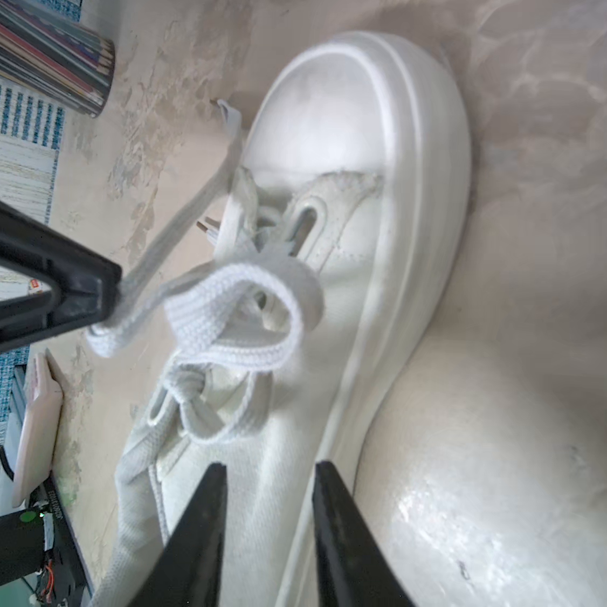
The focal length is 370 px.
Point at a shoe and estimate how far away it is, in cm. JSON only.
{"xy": [321, 228], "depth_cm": 11.4}
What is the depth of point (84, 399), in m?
0.391
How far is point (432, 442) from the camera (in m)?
0.134
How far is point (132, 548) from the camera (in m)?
0.143
